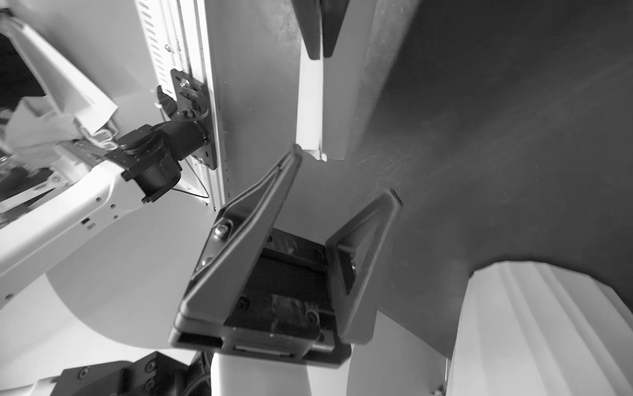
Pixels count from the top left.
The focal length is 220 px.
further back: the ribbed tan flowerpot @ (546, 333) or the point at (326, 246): The ribbed tan flowerpot @ (546, 333)
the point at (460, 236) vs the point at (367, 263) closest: The point at (367, 263)
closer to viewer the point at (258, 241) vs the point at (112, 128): The point at (258, 241)
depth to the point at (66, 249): 27.7 cm
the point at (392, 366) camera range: 47.0 cm
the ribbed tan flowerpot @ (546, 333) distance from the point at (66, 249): 52.9 cm
